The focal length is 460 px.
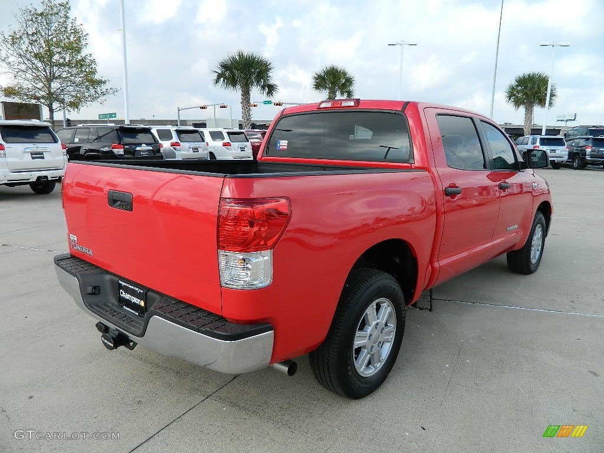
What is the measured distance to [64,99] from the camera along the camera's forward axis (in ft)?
87.9

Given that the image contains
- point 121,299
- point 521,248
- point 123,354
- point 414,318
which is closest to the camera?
point 121,299

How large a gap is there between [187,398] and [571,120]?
6018 cm

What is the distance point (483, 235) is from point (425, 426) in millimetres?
1977

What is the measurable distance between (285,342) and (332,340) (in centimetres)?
39

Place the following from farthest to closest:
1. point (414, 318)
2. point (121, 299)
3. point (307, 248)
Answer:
1. point (414, 318)
2. point (121, 299)
3. point (307, 248)

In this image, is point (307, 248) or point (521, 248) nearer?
point (307, 248)

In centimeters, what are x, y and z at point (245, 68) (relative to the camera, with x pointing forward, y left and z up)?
(3616, 446, 1240)

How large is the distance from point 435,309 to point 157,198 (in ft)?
9.78

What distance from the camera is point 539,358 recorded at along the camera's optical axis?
3443mm

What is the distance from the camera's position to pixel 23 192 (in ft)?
40.3

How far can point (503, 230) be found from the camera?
441cm

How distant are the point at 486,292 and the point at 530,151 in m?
1.54

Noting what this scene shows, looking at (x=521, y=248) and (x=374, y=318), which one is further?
(x=521, y=248)

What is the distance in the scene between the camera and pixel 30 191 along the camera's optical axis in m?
12.4

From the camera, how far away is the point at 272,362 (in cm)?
228

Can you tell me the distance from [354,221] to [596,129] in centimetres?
3172

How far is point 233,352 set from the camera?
6.84ft

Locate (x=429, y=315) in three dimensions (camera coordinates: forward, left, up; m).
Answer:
(4.21, -1.16, -0.82)

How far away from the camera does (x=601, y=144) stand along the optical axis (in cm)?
2366

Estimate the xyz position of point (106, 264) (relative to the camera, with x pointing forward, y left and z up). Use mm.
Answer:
(2822, 1195, -233)

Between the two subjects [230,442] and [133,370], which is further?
[133,370]

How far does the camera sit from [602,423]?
105 inches
